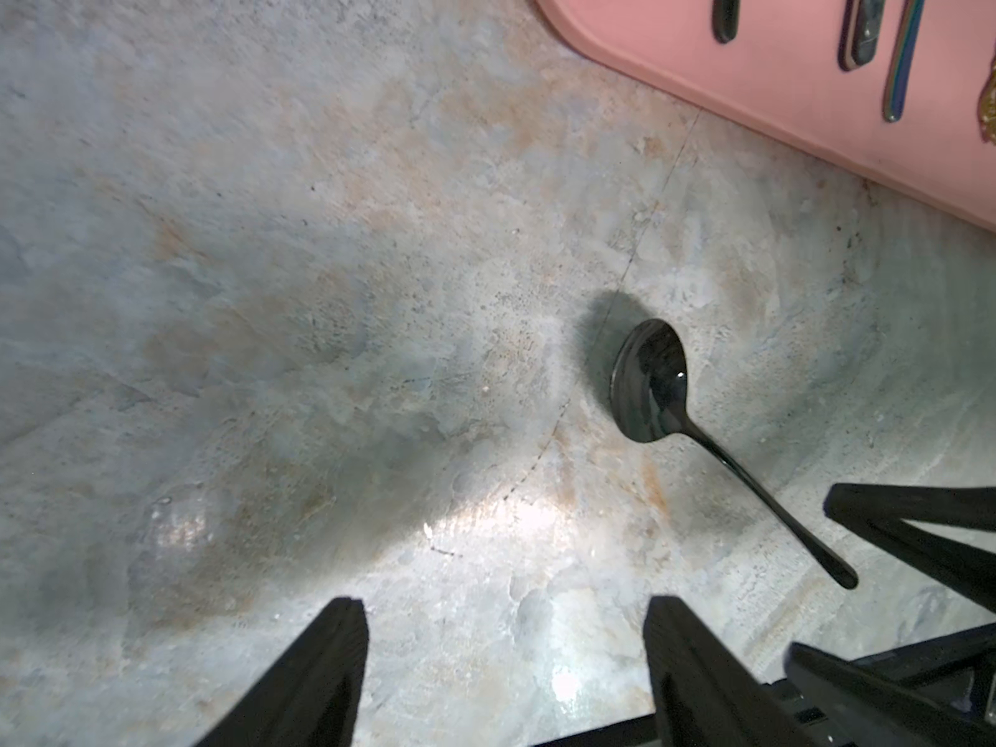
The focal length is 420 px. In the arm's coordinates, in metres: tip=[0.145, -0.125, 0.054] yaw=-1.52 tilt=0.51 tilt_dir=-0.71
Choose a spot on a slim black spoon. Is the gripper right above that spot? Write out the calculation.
Slim black spoon: pixel (647, 393)
Going straight down, the gripper lands at: (455, 524)
Error right in the picture ≈ 0.072 m
Error up in the picture ≈ 0.038 m
Picture right, in the arm's axes = (cos(yaw), sin(yaw)) = (cos(-1.52), sin(-1.52)) = (0.051, -0.999)
Picture up, in the arm's axes = (-sin(yaw), cos(yaw)) = (0.999, 0.051)
Move = error right * picture right + error up * picture up = 0.072 * (0.051, -0.999) + 0.038 * (0.999, 0.051) = (0.042, -0.070) m
New position = tip + move = (0.145, -0.125) + (0.042, -0.070) = (0.187, -0.195) m
Length of the move = sqrt(0.042^2 + (-0.070)^2) = 0.082 m
Lined up (within 0.02 m)? 0.082 >= 0.02, so no
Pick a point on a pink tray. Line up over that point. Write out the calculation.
Pink tray: pixel (647, 40)
Going straight down, the gripper lands at: (455, 524)
Error right in the picture ≈ 0.069 m
Error up in the picture ≈ 0.152 m
Picture right, in the arm's axes = (cos(yaw), sin(yaw)) = (cos(-1.52), sin(-1.52)) = (0.051, -0.999)
Picture up, in the arm's axes = (-sin(yaw), cos(yaw)) = (0.999, 0.051)
Move = error right * picture right + error up * picture up = 0.069 * (0.051, -0.999) + 0.152 * (0.999, 0.051) = (0.155, -0.061) m
New position = tip + move = (0.145, -0.125) + (0.155, -0.061) = (0.300, -0.186) m
Length of the move = sqrt(0.155^2 + (-0.061)^2) = 0.167 m
Lined up already (within 0.02 m)? 0.167 >= 0.02, so no
